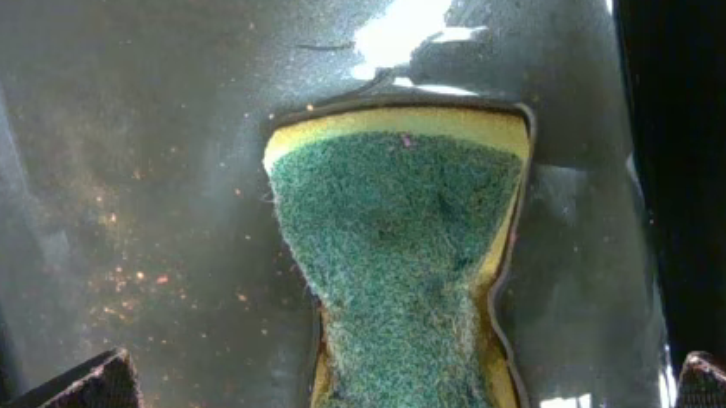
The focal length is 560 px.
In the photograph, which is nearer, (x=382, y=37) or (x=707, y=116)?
(x=707, y=116)

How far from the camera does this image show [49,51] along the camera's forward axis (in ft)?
0.471

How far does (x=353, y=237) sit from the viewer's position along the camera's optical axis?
120 millimetres

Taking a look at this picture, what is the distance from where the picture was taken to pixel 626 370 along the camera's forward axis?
5.64 inches

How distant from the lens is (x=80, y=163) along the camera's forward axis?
0.148 metres

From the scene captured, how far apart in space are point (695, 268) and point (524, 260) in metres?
0.039

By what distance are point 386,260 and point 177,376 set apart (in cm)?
7.5

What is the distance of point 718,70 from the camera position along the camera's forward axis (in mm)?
98

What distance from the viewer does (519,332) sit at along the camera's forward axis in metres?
0.145

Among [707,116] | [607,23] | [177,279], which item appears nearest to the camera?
[707,116]

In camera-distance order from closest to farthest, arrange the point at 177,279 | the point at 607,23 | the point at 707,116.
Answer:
the point at 707,116
the point at 607,23
the point at 177,279

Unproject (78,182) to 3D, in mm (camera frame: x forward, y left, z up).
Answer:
(150, 73, 6)

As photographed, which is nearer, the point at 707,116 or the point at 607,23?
the point at 707,116

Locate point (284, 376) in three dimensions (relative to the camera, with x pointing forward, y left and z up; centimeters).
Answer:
(15.5, 2.1, -4.6)

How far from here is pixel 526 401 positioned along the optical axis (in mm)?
148

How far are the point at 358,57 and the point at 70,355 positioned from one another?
0.112 m

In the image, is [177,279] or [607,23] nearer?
[607,23]

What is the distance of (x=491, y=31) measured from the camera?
0.130 m

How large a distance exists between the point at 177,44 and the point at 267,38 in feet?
0.074

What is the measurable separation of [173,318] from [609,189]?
118 millimetres

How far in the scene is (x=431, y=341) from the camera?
0.121 m

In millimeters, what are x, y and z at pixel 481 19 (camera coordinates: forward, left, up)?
(130, -28, 44)
